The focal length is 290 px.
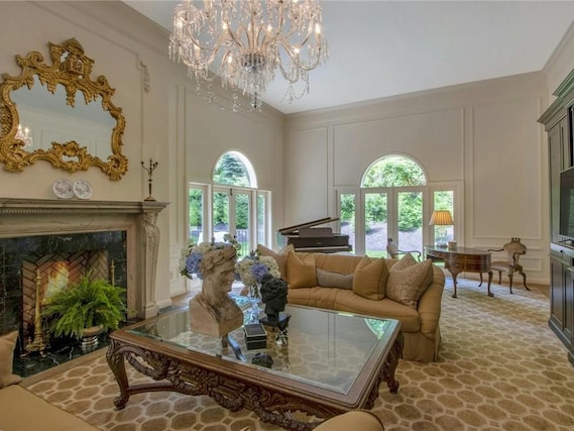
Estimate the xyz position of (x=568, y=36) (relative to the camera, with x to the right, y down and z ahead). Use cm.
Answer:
(394, -250, 405)

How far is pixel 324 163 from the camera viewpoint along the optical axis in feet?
23.8

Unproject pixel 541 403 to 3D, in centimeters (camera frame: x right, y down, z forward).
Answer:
(179, 132, 205)

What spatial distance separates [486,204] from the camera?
5672 millimetres

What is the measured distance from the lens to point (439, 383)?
229 centimetres

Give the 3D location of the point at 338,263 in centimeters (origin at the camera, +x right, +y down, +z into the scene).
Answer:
(64, 60, 361)

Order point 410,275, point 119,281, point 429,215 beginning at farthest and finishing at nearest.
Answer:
point 429,215 → point 119,281 → point 410,275

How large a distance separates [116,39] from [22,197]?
2135 mm

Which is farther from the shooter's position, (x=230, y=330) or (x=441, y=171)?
(x=441, y=171)

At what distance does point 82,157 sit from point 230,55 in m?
1.94

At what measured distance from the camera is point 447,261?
4530 mm

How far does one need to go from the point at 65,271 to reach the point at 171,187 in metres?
1.99

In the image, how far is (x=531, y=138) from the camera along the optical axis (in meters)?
5.33

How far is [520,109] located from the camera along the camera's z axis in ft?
17.7

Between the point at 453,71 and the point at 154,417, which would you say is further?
the point at 453,71

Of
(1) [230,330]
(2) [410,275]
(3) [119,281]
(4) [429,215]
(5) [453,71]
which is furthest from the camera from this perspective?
(4) [429,215]

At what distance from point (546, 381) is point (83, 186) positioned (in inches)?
183

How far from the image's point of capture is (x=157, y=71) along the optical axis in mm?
4057

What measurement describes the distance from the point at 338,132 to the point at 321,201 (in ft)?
5.58

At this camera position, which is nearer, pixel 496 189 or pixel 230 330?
pixel 230 330

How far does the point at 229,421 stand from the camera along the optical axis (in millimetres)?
1927

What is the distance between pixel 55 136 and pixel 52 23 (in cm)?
114

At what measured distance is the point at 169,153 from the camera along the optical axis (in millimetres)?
4730
